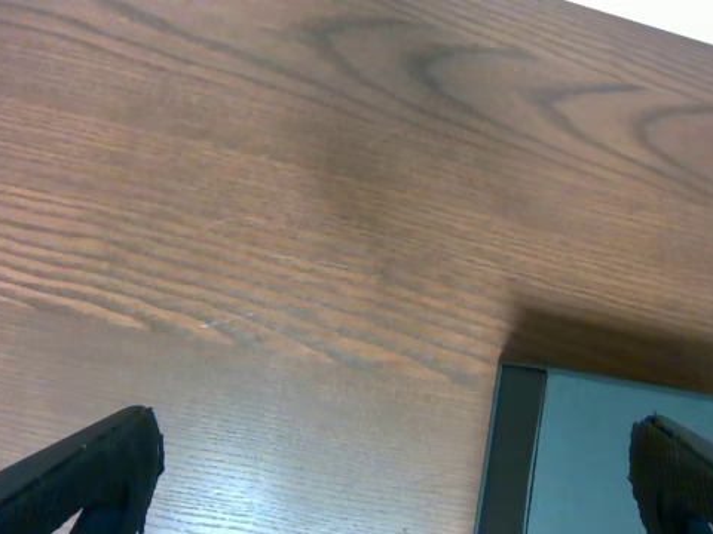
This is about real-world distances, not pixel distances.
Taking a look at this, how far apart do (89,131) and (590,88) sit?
1.337 ft

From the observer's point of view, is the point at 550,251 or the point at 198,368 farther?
the point at 550,251

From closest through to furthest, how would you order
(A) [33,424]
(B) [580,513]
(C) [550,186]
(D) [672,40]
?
(B) [580,513], (A) [33,424], (C) [550,186], (D) [672,40]

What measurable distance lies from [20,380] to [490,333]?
1.087ft

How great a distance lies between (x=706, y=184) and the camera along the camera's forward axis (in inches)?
15.89

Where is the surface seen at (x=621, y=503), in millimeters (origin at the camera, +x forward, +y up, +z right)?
(275, -143, 160)

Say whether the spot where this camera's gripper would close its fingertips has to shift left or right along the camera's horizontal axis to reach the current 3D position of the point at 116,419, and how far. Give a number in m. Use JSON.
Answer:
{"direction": "left", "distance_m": 0.050}

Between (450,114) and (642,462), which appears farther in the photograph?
(450,114)

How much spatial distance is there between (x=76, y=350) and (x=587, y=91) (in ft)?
1.486

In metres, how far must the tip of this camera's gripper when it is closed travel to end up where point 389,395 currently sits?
0.269

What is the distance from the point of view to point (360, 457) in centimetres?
34.8

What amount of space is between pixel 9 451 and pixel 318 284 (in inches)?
8.98

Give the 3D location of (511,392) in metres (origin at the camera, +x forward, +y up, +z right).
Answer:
(0.334, -0.089, 0.111)

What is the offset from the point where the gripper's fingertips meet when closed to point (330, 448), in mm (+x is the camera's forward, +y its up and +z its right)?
(253, -97, -25)

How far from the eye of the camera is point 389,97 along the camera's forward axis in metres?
0.392

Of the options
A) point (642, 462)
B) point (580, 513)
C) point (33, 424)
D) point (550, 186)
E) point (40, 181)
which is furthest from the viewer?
point (550, 186)

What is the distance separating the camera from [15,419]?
33.6 centimetres

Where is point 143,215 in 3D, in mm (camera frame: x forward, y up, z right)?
(362, 37, -153)

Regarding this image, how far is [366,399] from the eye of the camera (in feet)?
1.165

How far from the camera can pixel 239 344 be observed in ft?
1.162

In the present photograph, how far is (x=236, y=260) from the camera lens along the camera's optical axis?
1.190 feet

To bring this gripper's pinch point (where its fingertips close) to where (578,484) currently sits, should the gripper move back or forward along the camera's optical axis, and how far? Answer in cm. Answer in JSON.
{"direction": "forward", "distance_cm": 18.0}

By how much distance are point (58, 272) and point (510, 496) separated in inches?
13.37

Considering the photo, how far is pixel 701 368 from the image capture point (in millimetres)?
377

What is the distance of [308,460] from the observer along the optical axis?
0.346m

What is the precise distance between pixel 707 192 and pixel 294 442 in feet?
1.344

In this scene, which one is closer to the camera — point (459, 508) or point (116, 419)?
point (116, 419)
